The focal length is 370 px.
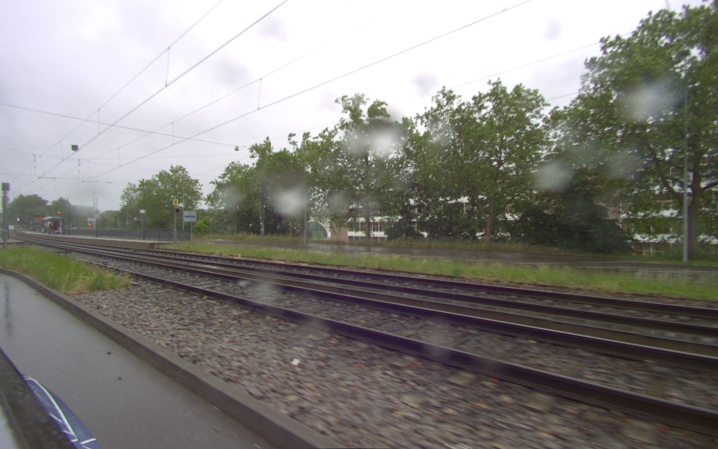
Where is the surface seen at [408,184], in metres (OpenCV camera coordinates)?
(5.44, -3.68, 36.61)

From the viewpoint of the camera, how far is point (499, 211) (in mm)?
35027

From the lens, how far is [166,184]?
6592cm

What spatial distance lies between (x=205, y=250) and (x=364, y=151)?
18.4m

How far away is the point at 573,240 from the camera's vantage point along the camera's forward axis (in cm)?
2514

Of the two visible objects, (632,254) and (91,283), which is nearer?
(91,283)

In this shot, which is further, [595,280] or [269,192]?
[269,192]

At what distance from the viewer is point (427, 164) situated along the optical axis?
3013cm

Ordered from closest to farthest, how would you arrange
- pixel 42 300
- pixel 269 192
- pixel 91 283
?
pixel 42 300 → pixel 91 283 → pixel 269 192

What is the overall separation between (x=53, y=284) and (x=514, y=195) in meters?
28.4

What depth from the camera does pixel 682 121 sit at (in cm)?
1922

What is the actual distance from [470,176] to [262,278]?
21.6 meters

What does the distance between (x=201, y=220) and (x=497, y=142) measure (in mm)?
51620

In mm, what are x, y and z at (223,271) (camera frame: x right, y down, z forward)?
(-3973, 1415, 11393)

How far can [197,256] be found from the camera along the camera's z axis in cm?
1840

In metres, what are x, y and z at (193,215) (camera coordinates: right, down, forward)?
(-26.51, -1.28, 61.84)

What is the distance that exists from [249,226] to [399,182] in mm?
31549

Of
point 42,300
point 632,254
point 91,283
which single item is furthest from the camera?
point 632,254

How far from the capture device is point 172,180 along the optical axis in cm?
6505

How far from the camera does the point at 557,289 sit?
8.36 metres

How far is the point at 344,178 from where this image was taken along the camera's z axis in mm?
33779

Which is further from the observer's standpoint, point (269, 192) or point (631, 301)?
point (269, 192)

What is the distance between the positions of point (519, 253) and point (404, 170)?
1441 cm
